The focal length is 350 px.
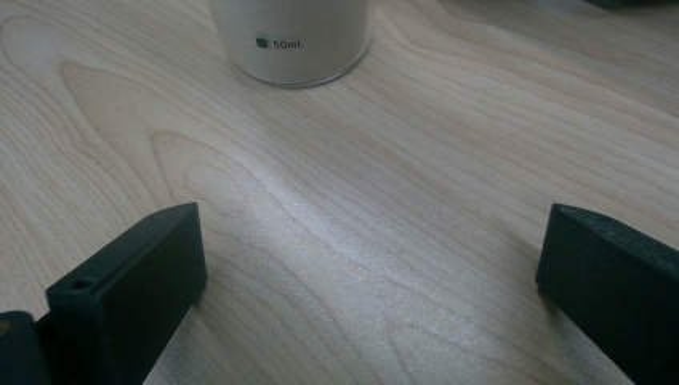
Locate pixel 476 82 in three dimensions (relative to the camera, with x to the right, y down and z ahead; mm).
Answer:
(51, -40, 128)

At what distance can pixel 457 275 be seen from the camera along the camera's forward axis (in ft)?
0.311

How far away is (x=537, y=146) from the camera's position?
0.114m

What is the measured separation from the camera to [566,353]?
0.280 ft

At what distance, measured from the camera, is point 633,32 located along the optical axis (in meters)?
0.139

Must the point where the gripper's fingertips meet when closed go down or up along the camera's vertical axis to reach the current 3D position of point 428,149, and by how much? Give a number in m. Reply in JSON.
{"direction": "up", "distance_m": 0.020}

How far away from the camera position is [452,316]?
0.090 meters

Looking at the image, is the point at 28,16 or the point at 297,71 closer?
the point at 297,71

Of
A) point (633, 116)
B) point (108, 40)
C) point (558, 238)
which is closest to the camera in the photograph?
point (558, 238)

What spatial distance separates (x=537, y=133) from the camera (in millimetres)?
117

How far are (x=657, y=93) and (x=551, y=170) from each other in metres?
0.057

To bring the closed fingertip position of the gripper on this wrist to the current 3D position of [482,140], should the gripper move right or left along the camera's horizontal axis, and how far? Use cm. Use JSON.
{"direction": "right", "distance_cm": 3.9}

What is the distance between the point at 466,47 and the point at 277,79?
2.96 inches

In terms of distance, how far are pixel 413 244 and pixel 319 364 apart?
0.040m

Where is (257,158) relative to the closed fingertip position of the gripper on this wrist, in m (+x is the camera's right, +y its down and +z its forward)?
(-0.035, -0.018, 0.002)

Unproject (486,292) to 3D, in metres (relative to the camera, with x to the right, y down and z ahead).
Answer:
(0.039, 0.027, 0.092)

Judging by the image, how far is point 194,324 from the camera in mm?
89

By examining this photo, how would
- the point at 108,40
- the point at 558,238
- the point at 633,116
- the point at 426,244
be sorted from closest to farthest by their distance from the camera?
the point at 558,238 < the point at 426,244 < the point at 633,116 < the point at 108,40

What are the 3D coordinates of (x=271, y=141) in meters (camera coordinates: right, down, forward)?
(-0.023, -0.017, 0.117)

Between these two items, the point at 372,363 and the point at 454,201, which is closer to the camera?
the point at 372,363

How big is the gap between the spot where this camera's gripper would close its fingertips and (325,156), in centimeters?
2.2

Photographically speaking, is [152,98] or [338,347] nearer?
[338,347]

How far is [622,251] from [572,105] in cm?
8.1

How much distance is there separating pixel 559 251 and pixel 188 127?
11.5 cm

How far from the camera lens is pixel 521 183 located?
108 millimetres

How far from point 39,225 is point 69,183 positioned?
0.015 metres

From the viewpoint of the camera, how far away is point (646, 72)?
0.129 meters
